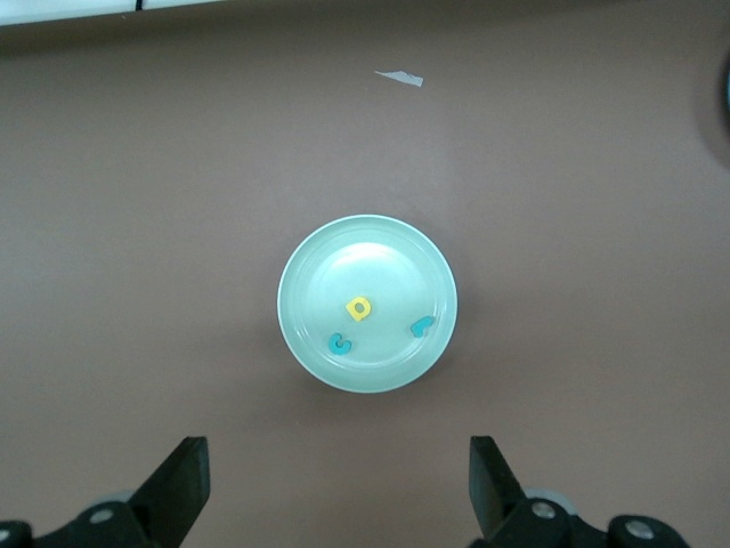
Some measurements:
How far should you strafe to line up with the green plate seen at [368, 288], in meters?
0.010 m right.

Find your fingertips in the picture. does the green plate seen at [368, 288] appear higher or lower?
Higher.

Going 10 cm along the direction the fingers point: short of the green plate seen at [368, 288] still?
Yes.

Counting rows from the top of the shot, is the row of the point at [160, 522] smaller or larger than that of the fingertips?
Larger.

